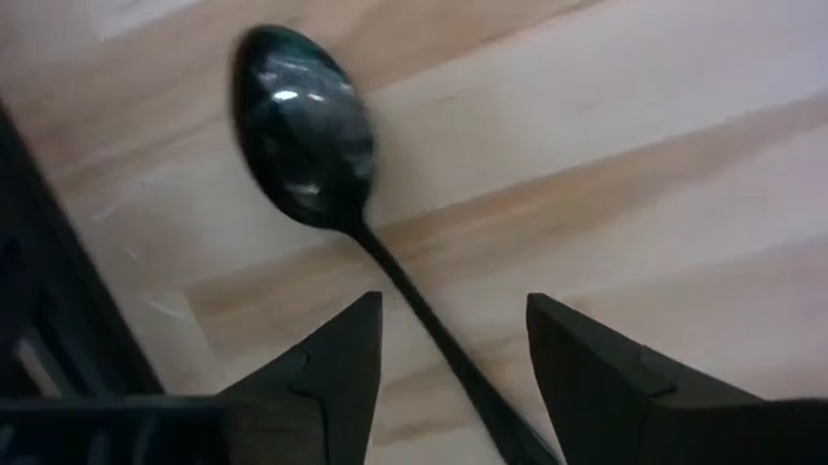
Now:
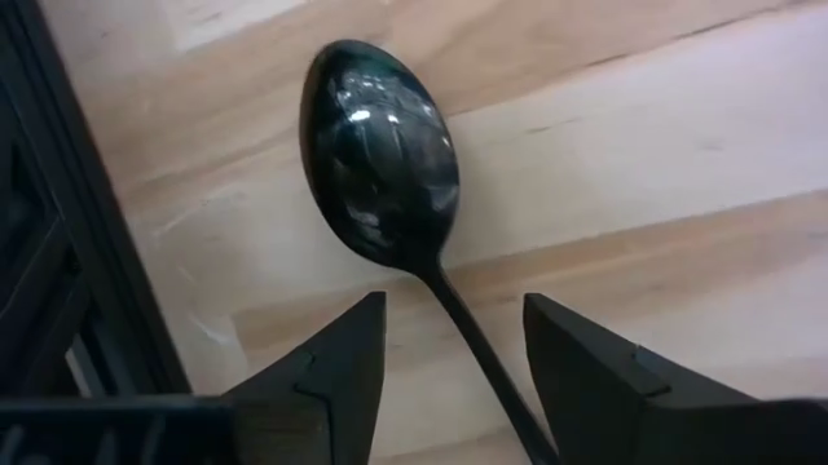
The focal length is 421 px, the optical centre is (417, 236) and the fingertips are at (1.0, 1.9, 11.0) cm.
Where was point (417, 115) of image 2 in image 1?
[338, 93]
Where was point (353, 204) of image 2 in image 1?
[286, 177]
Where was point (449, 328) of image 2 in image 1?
[384, 282]
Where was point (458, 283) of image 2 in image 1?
[386, 239]
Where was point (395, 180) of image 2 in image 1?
[322, 152]
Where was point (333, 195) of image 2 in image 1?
[267, 170]
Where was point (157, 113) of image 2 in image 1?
[83, 100]
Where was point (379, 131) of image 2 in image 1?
[304, 109]
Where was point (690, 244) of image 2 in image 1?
[580, 189]
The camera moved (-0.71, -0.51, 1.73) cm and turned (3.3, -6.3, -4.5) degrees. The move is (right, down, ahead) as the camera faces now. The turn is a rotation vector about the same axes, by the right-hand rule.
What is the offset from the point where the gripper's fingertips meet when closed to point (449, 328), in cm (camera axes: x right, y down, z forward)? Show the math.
Match in image 1: (384, 282)
Lens distortion: small
With the camera's turn undone = (384, 282) rotated by (-3.3, 6.3, 4.5) degrees = (426, 306)
Shift in x = 426 - 449 = -23 px
Pixels from centre = 426 - 417 = 9 px
Depth = (focal length × move right - pixels from centre × move ahead) / shift = (421 × (-0.71) - 9 × 1.73) / (-23) = (-298.91 - 15.57) / (-23) = -314.48 / (-23) = 13.7 cm
Right of the camera = (x - centre x) × depth / focal length = (449 - 417) × 13.7 / 421 = 1.0 cm
Down from the camera = (y - centre y) × depth / focal length = (328 - 236) × 13.7 / 421 = 3.0 cm
From the fingertips = (right, down, depth) - fingertips = (1.0, 3.0, 13.7) - (1.0, 1.9, 11.0) = (0.0, 1.1, 2.7) cm
Between the fingers? no
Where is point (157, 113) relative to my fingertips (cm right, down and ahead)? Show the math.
Match in image 1: (83, 100)
Lens distortion: small, but the point shifts too little to triangulate reliably
Depth by eye ≈ 14.2 cm
Right of the camera = (x - centre x) × depth / focal length = (157 - 417) × 14.2 / 421 = -8.8 cm
Down from the camera = (y - centre y) × depth / focal length = (113 - 236) × 14.2 / 421 = -4.1 cm
From the fingertips = (right, down, depth) - fingertips = (-8.8, -4.1, 14.2) - (1.0, 1.9, 11.0) = (-9.8, -6.0, 3.2) cm
Between the fingers? no
